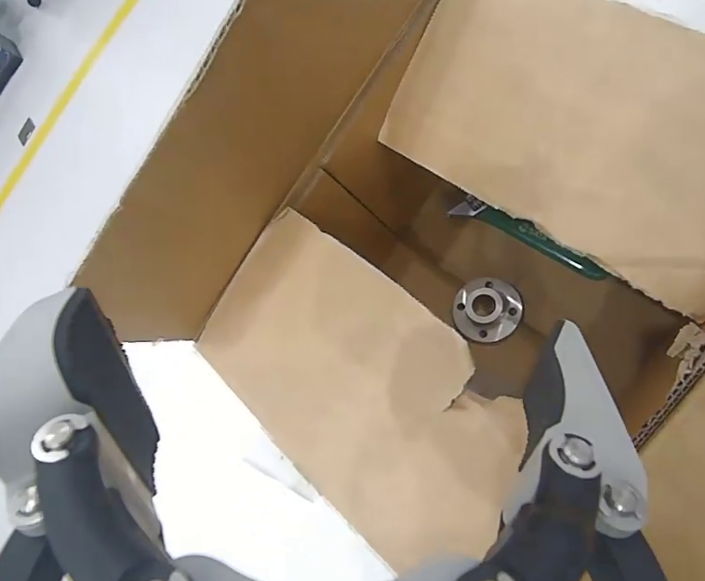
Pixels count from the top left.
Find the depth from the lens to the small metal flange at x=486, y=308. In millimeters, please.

386 mm.

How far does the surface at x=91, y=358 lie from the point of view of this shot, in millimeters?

92 mm.

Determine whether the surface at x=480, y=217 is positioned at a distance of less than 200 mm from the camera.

No.

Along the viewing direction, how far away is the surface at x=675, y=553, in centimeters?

15.3 cm.

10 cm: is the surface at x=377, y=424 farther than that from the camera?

Yes.

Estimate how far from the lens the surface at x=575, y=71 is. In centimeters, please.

24.7 cm.

